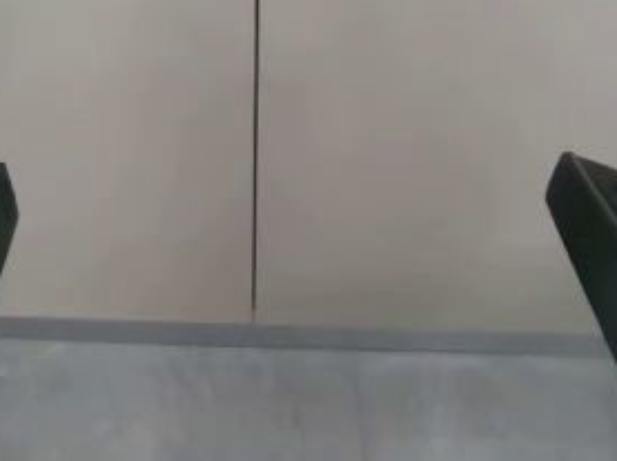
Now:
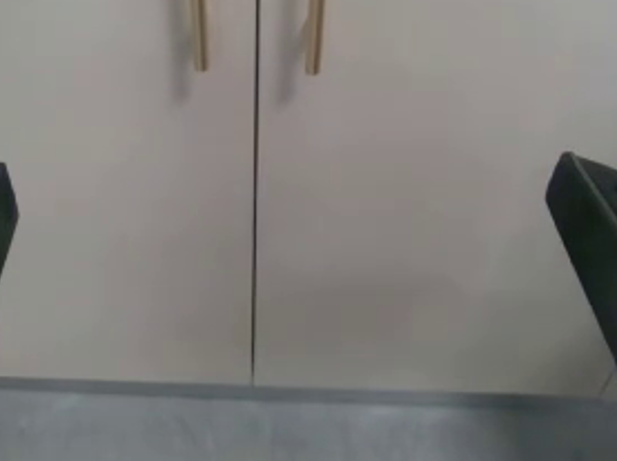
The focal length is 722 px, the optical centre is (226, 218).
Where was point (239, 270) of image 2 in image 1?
[239, 183]
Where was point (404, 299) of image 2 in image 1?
[423, 218]
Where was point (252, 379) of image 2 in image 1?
[254, 318]
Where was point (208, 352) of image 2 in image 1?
[205, 286]
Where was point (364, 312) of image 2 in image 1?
[378, 236]
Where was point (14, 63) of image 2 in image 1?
out of view
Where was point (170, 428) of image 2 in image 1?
[164, 378]
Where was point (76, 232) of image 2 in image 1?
[56, 137]
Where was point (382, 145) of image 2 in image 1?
[401, 21]
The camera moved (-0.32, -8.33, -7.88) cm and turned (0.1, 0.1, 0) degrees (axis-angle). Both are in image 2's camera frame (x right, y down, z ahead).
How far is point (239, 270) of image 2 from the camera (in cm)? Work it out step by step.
Match in image 1: (239, 183)
Lens distortion: small
Corrected for the turn = (239, 183) rotated by (-0.1, -0.1, 0) degrees = (238, 184)
Disparity in y = 184 - 270 = -86 px
Pixels from centre = 184 - 218 = -34 px
Depth = (focal length · move down - pixels from centre · move ahead) / disparity = (722 · (-8.33) - (-34) · (-7.88)) / (-86) = (-6014.26 - 267.92) / (-86) = -6282.18 / (-86) = 73.0 cm
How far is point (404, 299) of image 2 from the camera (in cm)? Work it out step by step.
Match in image 1: (423, 218)
Lens distortion: small
Corrected for the turn = (423, 218) rotated by (-0.1, -0.1, 0) degrees = (422, 219)
Disparity in y = 219 - 299 = -80 px
Pixels from centre = 219 - 218 = 1 px
Depth = (focal length · move down - pixels from centre · move ahead) / disparity = (722 · (-8.33) - 1 · (-7.88)) / (-80) = (-6014.26 - (-7.88)) / (-80) = -6006.38 / (-80) = 75.1 cm
